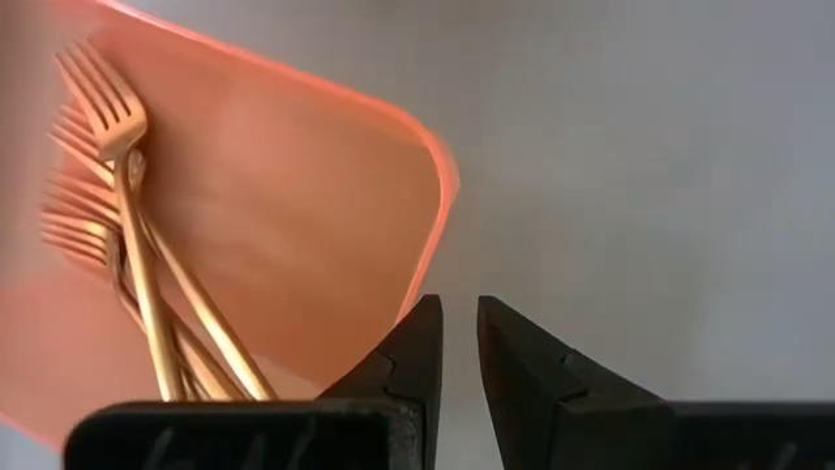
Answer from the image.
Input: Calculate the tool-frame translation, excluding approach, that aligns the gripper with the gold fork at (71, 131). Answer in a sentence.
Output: It's 155 millimetres left and 38 millimetres up in the gripper's frame.
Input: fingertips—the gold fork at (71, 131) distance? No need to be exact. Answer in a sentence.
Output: It measures 178 millimetres.
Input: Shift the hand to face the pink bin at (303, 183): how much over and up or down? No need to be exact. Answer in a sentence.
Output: Shift 53 millimetres left and 22 millimetres up.
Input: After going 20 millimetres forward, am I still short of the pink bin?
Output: Yes.
